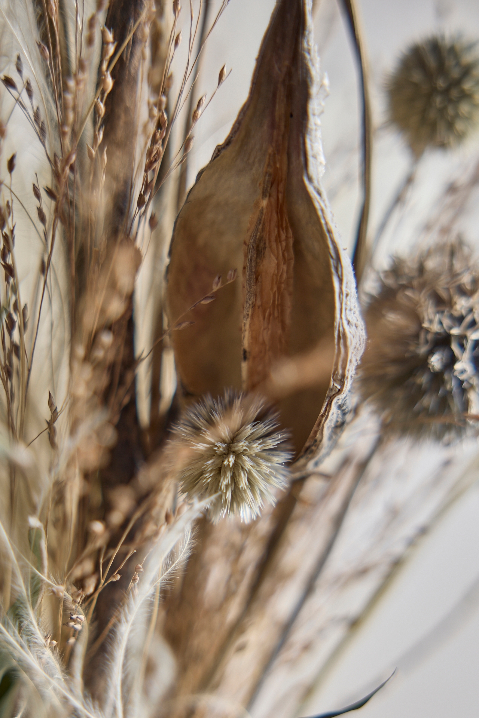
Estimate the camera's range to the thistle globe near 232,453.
around 8.0 cm
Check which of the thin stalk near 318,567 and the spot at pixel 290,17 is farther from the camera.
the thin stalk near 318,567
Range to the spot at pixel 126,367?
around 9.3 cm
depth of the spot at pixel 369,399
around 10.3 cm
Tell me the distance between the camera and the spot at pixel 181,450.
around 8.2 cm
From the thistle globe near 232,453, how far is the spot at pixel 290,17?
around 6.9 cm
